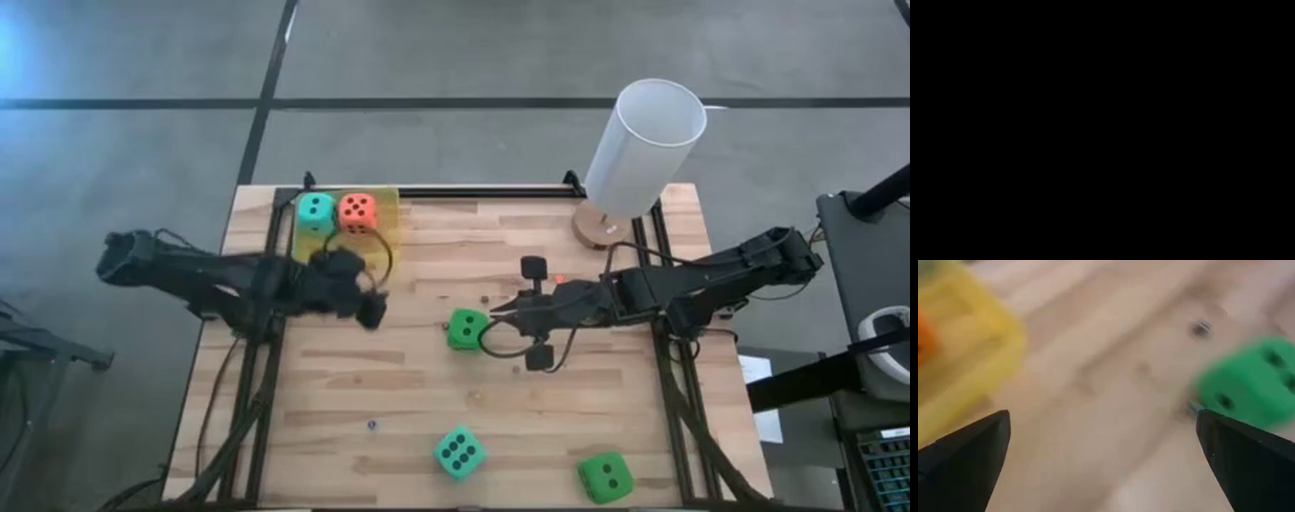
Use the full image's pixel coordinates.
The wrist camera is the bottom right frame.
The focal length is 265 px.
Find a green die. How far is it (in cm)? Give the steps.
Location: (1258, 383)
Edge pixels: (1236, 352), (1282, 424)
Size in pixels = sqrt((1282 - 1236)^2 + (424 - 352)^2) = 85 px
Physical size ≈ 7.4 cm
Distance from the camera = focal length * physical size / size in pixels = 265 * 7.4 / 85 = 23.1 cm
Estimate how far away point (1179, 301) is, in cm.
36.3
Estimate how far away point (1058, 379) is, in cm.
30.2
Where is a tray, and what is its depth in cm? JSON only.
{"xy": [983, 347], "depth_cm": 30.7}
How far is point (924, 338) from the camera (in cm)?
27.0
